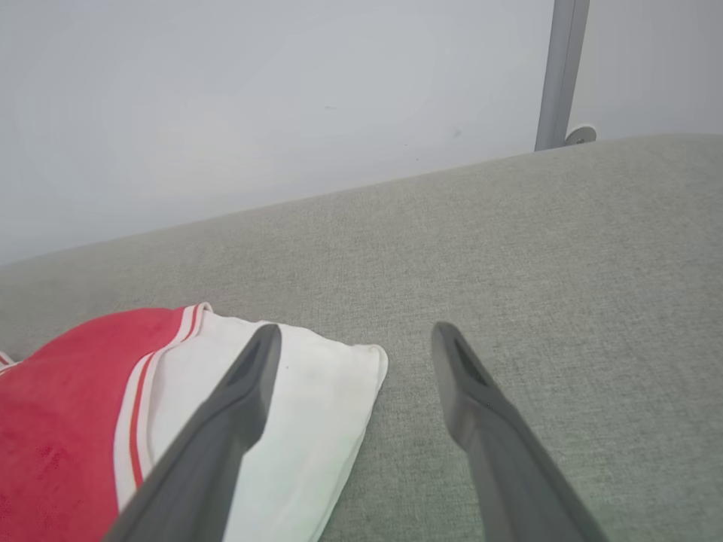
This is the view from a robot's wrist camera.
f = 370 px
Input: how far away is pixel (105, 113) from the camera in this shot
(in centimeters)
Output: 43.0 centimeters
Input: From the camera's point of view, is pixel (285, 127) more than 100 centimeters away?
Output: Nope
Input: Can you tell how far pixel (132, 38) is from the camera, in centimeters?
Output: 38.0 centimeters
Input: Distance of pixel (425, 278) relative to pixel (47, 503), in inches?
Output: 8.7 inches
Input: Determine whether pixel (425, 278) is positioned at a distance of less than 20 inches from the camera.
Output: Yep
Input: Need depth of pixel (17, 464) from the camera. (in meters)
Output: 0.161 meters
